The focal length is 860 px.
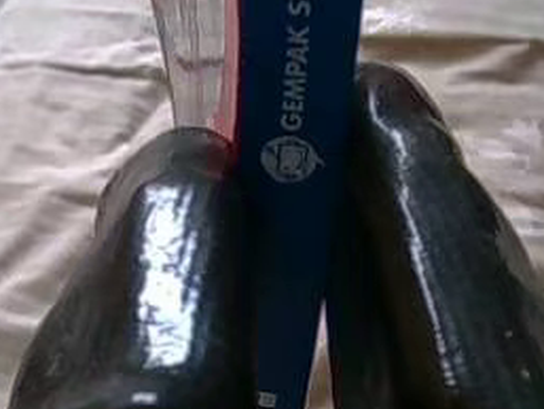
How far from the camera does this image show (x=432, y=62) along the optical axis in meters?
0.636

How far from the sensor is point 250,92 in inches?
2.90

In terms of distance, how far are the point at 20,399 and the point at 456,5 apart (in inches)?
25.94

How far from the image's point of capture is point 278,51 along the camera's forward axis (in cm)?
7.1

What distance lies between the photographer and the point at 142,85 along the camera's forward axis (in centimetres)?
61.0

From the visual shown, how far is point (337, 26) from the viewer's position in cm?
7.0

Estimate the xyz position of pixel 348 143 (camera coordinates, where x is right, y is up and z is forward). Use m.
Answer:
(0.007, 0.005, 0.077)

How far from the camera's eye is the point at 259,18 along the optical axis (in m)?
0.070

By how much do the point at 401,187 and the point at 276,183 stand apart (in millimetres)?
13

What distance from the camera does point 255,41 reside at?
71 mm

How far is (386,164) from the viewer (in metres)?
0.073

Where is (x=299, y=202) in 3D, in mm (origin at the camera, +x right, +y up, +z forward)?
(2, 0, 79)

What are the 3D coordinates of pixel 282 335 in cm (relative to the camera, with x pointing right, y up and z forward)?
(0.1, -1.4, 8.9)

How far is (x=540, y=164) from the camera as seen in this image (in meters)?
0.562
